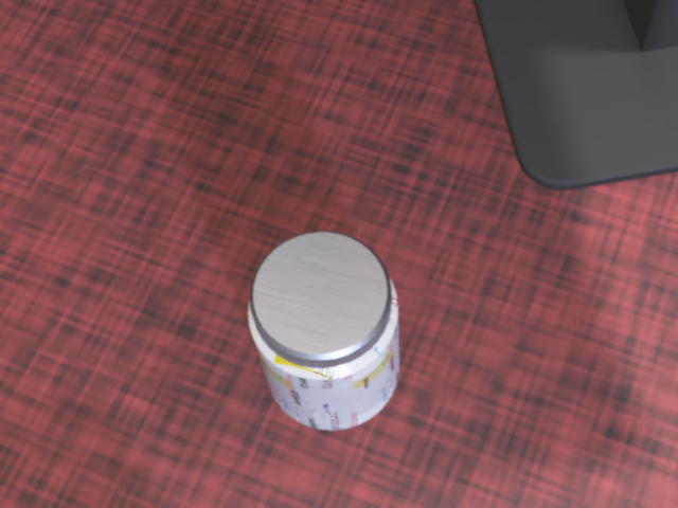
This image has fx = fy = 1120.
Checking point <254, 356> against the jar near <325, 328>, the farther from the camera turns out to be point <254, 356>.
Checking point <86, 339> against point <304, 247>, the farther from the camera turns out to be point <86, 339>.
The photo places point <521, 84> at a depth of 0.688 meters.
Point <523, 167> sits 0.665 meters from the camera.
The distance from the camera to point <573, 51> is 0.697 meters.
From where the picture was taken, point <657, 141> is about 0.664 meters away.
